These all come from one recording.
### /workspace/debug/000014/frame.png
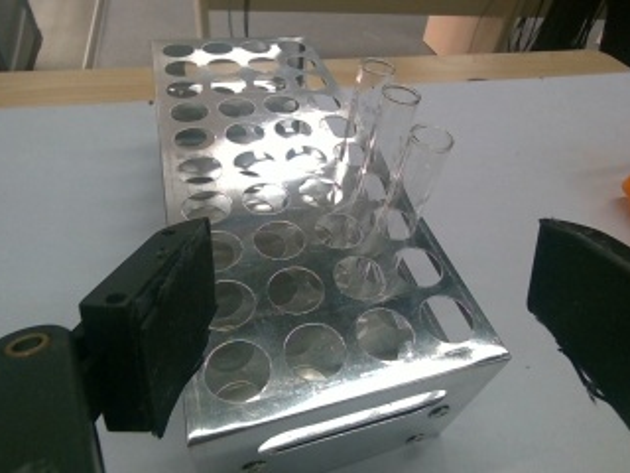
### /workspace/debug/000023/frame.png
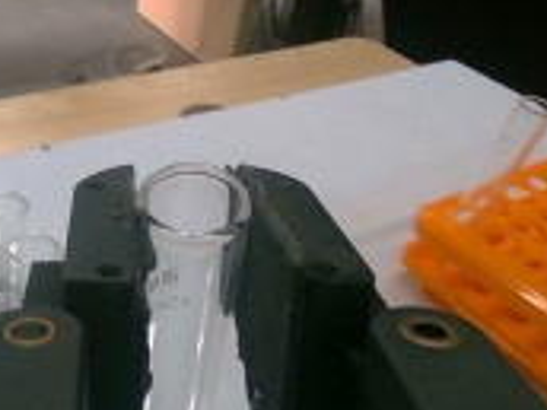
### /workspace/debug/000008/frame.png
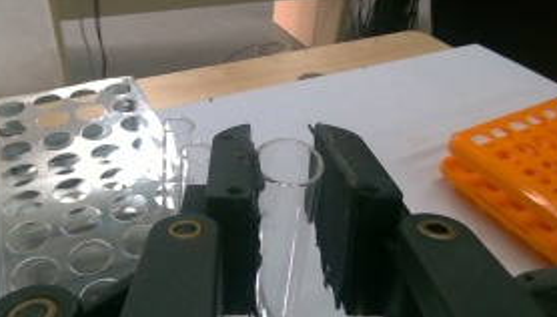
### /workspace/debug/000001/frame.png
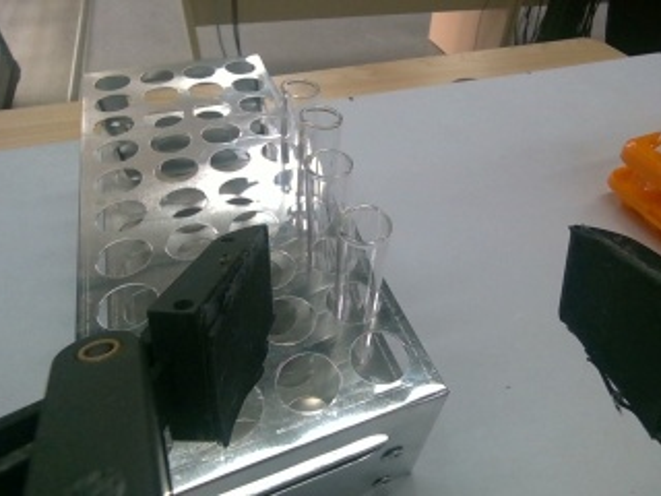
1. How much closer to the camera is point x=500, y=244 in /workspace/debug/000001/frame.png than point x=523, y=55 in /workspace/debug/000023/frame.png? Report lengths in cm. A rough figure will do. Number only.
104
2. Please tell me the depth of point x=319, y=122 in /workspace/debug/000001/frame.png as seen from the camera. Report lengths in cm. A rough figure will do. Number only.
17
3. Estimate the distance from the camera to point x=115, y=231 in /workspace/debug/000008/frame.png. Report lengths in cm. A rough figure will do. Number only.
20
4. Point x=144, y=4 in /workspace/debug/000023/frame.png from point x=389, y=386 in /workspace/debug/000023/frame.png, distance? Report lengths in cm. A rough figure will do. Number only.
241
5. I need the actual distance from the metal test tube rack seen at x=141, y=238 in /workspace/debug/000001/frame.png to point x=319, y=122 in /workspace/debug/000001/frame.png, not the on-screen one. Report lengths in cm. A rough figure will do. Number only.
8
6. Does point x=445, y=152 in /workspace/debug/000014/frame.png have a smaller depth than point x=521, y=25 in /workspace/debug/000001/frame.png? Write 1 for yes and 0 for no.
1
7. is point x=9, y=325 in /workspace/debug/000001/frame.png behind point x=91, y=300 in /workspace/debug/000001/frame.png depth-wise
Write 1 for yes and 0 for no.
1
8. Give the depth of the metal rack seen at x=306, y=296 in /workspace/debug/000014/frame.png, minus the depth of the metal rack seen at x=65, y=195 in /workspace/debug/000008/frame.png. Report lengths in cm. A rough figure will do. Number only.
-7
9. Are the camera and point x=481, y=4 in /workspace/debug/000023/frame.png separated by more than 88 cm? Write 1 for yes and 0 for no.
1
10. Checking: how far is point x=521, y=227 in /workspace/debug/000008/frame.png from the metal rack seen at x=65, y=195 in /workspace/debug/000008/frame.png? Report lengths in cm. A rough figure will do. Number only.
30
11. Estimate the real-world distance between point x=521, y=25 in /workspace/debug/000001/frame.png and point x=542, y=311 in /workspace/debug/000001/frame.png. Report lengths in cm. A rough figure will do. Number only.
175
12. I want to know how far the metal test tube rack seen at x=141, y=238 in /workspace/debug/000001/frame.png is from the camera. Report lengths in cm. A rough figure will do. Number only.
18
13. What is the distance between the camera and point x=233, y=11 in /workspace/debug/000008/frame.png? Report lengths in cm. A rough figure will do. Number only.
244
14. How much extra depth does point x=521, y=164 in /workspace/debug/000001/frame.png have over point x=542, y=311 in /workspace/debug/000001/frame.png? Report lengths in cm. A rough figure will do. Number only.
10
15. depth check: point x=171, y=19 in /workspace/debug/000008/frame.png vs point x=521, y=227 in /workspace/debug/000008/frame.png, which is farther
point x=171, y=19 in /workspace/debug/000008/frame.png
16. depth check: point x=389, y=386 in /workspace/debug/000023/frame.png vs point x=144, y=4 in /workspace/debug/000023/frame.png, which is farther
point x=144, y=4 in /workspace/debug/000023/frame.png
